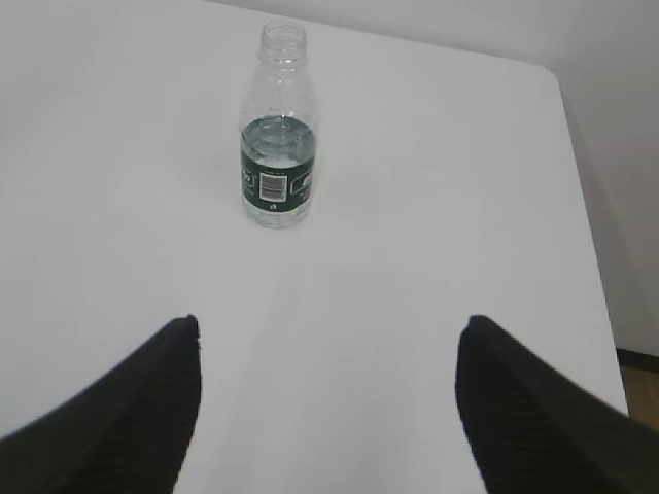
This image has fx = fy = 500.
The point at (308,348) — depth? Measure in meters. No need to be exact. Somewhere near 0.38 meters.
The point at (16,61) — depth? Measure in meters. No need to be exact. Somewhere near 0.54 meters.
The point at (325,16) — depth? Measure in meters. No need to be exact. Somewhere near 0.68 meters.
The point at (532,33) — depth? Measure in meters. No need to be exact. Somewhere near 0.64 meters.
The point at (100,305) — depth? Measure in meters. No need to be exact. Somewhere near 0.38 meters.
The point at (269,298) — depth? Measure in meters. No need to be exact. Somewhere near 0.40 meters.
